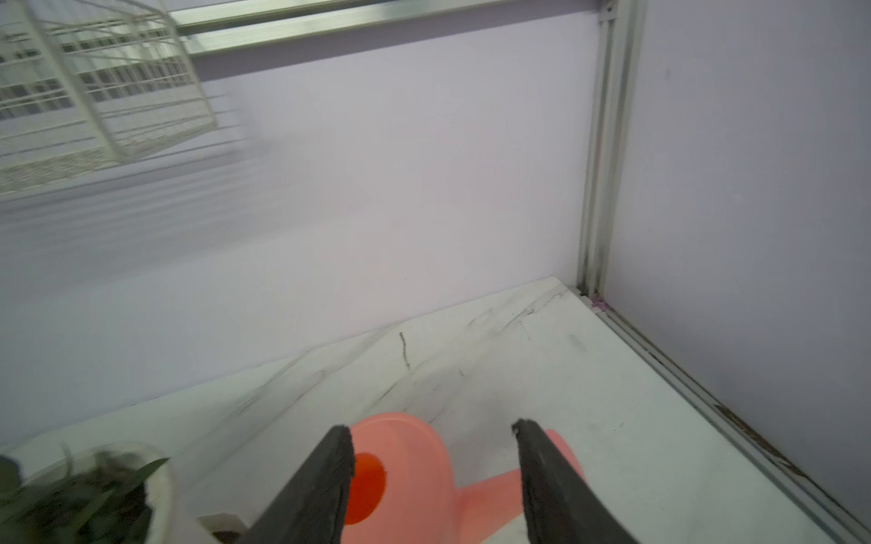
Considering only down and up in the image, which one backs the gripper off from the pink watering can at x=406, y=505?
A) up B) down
A
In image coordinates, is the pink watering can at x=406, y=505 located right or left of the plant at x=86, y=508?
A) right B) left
A
